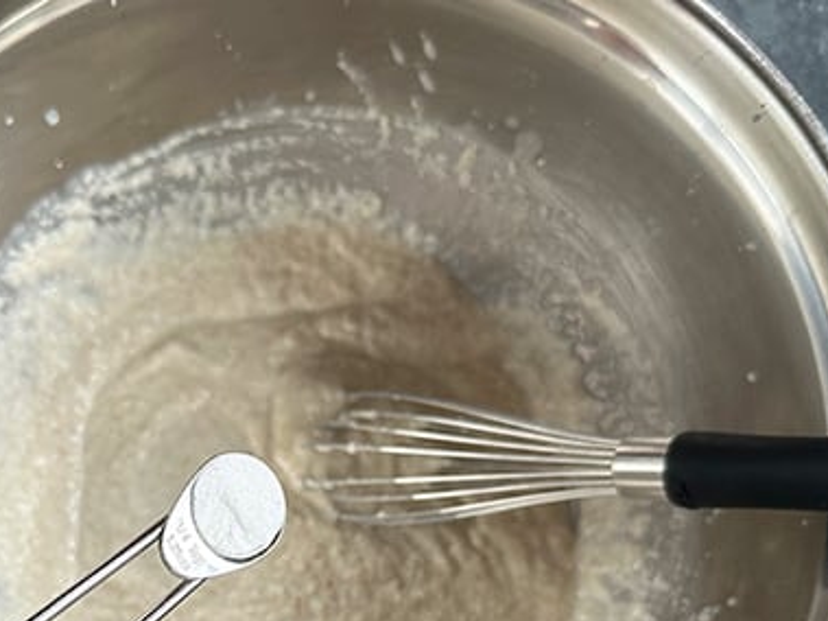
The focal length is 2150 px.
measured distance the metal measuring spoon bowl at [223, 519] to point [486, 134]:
85 mm.
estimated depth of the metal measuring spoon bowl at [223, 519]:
313 mm.
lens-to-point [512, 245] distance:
363 mm.
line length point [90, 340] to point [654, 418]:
97 mm.
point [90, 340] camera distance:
370 mm.
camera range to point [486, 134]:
352 mm.
